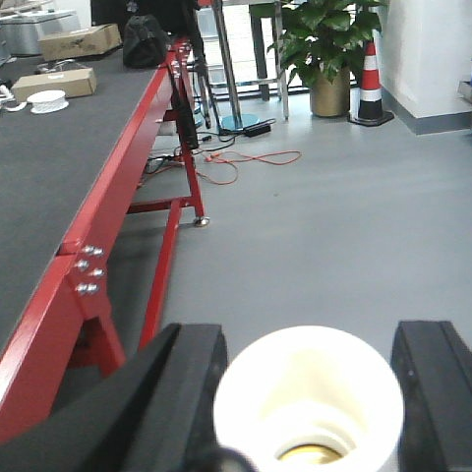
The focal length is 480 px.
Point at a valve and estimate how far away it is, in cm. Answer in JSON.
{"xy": [311, 378], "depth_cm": 12.3}
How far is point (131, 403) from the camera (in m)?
0.089
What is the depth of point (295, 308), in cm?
174.0
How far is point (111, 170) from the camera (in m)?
1.049
